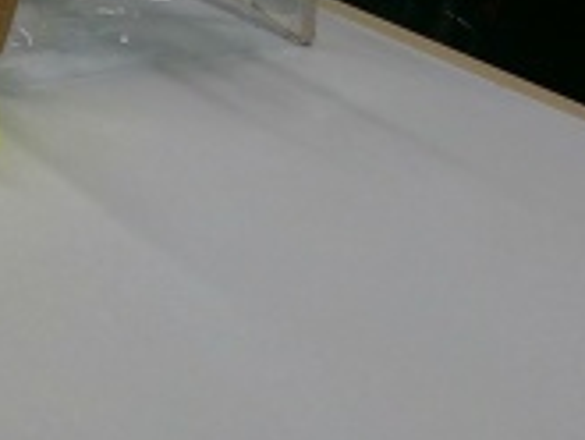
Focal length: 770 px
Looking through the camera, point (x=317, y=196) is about 319 mm away.
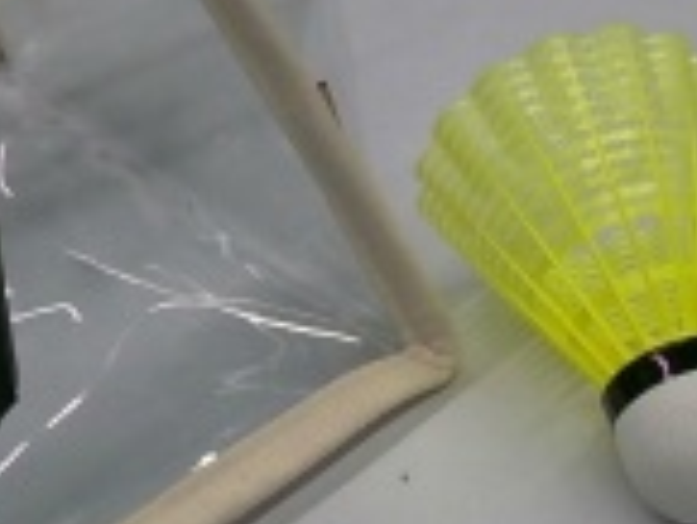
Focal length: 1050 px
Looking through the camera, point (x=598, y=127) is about 181 mm away.
